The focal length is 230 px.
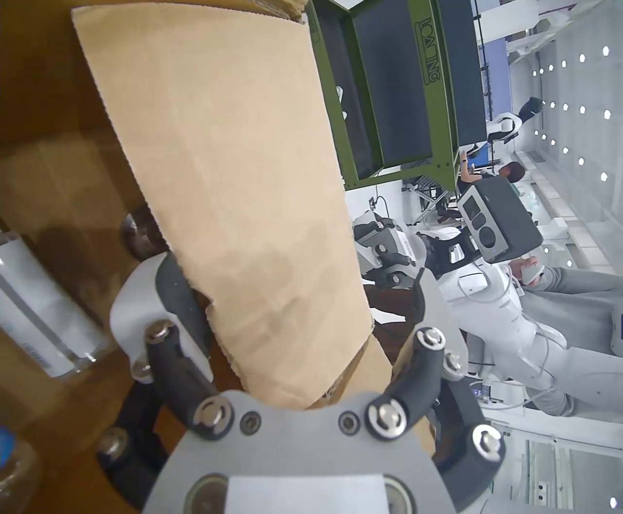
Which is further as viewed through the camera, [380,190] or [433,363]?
[380,190]

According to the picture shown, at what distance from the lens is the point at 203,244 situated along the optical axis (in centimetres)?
11.3

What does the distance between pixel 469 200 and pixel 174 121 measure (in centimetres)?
23.1

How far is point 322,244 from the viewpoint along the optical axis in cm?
16.2

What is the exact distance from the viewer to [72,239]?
0.165 m

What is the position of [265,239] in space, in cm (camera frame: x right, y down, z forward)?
(-2.1, -1.1, 13.3)

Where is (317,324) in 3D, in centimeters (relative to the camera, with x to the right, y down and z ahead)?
(1.0, 4.5, 16.2)

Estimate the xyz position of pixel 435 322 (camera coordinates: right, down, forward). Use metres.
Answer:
(0.052, 0.025, 0.090)

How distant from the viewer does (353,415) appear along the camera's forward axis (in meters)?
0.060

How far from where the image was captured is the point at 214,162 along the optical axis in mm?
112

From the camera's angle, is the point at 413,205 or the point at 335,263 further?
the point at 413,205

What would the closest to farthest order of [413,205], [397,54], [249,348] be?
1. [249,348]
2. [397,54]
3. [413,205]

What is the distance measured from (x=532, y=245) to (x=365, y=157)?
1028 millimetres

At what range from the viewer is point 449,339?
8.5 cm

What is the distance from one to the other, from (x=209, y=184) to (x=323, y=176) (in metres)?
0.078

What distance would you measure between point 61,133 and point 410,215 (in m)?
3.612

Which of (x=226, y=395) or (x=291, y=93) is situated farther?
(x=291, y=93)

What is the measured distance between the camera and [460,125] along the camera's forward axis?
1.001 m

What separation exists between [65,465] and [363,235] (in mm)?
305

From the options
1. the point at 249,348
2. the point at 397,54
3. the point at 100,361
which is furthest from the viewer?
the point at 397,54

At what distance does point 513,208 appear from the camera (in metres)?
0.180

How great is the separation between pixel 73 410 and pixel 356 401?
21.3cm

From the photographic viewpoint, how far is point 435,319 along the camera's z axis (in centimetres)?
9.1
